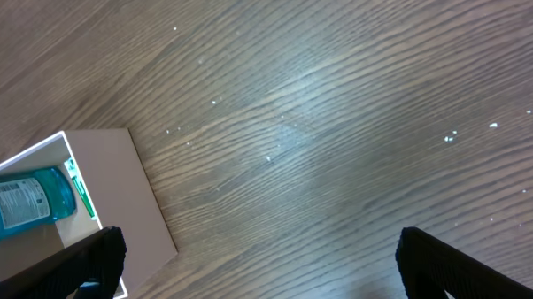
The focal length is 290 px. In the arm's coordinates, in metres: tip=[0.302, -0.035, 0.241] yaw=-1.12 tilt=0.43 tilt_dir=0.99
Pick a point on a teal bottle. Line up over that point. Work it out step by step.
Teal bottle: at (24, 200)
Going straight down, the gripper lands at: (306, 155)
Gap right in the picture: about -0.347 m
Gap up in the picture: about -0.063 m
Picture right, in the arm's axes = (cos(yaw), sin(yaw)) = (cos(-1.12), sin(-1.12)) = (0.436, -0.900)
Picture up, in the arm's axes = (-sin(yaw), cos(yaw)) = (0.900, 0.436)
Move = gap right * picture right + gap up * picture up = -0.347 * (0.436, -0.900) + (-0.063) * (0.900, 0.436) = (-0.208, 0.285) m
Goal = tip + move = (0.302, -0.035) + (-0.208, 0.285) = (0.094, 0.250) m
Distance to move = sqrt((-0.208)^2 + 0.285^2) = 0.353 m
Lined up to begin with (within 0.02 m)? 0.353 >= 0.02, so no
